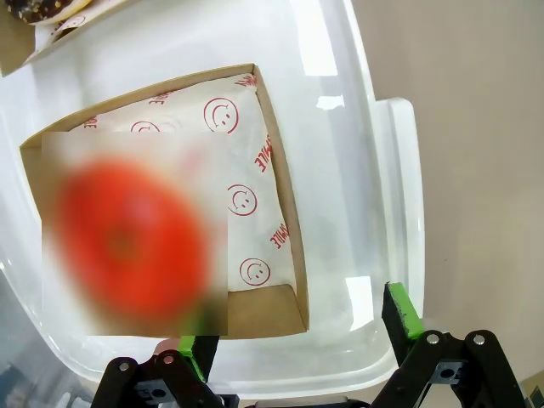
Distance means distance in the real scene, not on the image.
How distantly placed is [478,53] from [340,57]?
8.0 cm

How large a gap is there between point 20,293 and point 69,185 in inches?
5.79

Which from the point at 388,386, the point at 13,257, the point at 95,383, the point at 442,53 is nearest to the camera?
the point at 388,386

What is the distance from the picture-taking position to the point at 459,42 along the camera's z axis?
123 mm

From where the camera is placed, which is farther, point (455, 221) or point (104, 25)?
point (455, 221)

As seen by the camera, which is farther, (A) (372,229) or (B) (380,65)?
(A) (372,229)

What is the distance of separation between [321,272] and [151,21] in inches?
6.60

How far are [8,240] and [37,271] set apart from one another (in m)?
0.036

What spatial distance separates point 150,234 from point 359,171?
10.8 cm

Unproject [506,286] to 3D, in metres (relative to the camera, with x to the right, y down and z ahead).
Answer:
(0.171, 0.058, 0.173)

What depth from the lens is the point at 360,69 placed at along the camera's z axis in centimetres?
11.9

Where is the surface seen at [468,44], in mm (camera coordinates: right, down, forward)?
(104, -86, 123)

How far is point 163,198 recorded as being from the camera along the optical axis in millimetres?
136

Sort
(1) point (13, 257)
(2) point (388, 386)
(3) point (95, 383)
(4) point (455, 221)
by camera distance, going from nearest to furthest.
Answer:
(2) point (388, 386) < (4) point (455, 221) < (1) point (13, 257) < (3) point (95, 383)

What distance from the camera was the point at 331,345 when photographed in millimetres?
194

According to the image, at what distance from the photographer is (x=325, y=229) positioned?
0.540 feet

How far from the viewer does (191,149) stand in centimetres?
14.8

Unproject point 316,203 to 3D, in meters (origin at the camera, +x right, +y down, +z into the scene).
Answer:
(0.024, -0.002, 0.160)

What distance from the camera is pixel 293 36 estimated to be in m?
0.129

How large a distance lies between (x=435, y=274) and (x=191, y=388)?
0.521ft

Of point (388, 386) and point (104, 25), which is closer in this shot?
point (388, 386)

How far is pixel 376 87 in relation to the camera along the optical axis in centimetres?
13.9

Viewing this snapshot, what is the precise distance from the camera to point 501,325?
0.186 m
